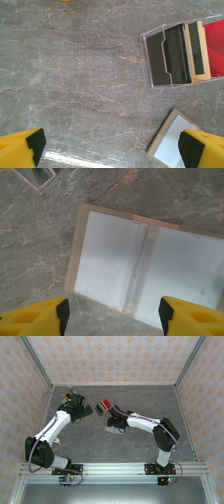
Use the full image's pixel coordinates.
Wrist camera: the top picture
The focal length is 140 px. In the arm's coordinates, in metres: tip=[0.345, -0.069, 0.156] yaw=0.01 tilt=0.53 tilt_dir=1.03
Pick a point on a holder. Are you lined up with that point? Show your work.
Holder: pixel (168, 140)
Where the gripper would land: (87, 104)
Offset right in the image ≈ 0.150 m
Offset up in the image ≈ -0.077 m
Image right, in the arm's axes = (cos(yaw), sin(yaw)) = (cos(0.01), sin(0.01)) = (1.000, 0.010)
Image up, in the arm's axes = (-sin(yaw), cos(yaw)) = (-0.010, 1.000)
Move = offset right × image right + offset up × image up = 0.150 × (1.000, 0.010) + (-0.077) × (-0.010, 1.000) = (0.151, -0.075) m
Goal = tip + move = (0.345, -0.069) + (0.151, -0.075) = (0.496, -0.144) m
Length of the move = √(0.151² + (-0.075)²) = 0.169 m
Lined up (within 0.02 m)? 0.169 ≥ 0.02, so no
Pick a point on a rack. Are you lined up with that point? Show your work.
Rack: pixel (144, 49)
Where the gripper would land: (87, 104)
Offset right in the image ≈ 0.106 m
Offset up in the image ≈ 0.098 m
Image right, in the arm's axes = (cos(yaw), sin(yaw)) = (cos(0.01), sin(0.01)) = (1.000, 0.010)
Image up, in the arm's axes = (-sin(yaw), cos(yaw)) = (-0.010, 1.000)
Move = offset right × image right + offset up × image up = 0.106 × (1.000, 0.010) + 0.098 × (-0.010, 1.000) = (0.105, 0.099) m
Goal = tip + move = (0.345, -0.069) + (0.105, 0.099) = (0.450, 0.030) m
Length of the move = √(0.105² + 0.099²) = 0.144 m
Lined up (within 0.02 m)? 0.144 ≥ 0.02, so no
